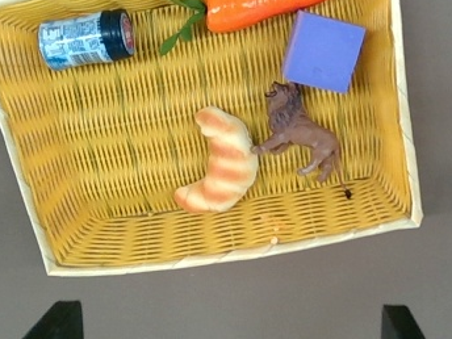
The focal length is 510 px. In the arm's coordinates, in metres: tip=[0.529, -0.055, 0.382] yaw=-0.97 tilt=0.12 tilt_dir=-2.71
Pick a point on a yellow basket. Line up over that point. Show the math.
Yellow basket: at (7, 95)
Spot straight below the gripper: (264, 105)
Error right in the picture ≈ -0.240 m
Error up in the picture ≈ 0.020 m
Picture right, in the arm's axes = (cos(yaw), sin(yaw)) = (cos(-0.97), sin(-0.97)) = (0.565, -0.825)
Picture up, in the arm's axes = (-sin(yaw), cos(yaw)) = (0.825, 0.565)
Move = error right * picture right + error up * picture up = -0.240 * (0.565, -0.825) + 0.020 * (0.825, 0.565) = (-0.119, 0.209) m
Target = tip + move = (0.529, -0.055) + (-0.119, 0.209) = (0.410, 0.154) m
Length of the move = sqrt((-0.119)^2 + 0.209^2) = 0.241 m
Lined up before the move (within 0.02 m)? 0.241 >= 0.02, so no
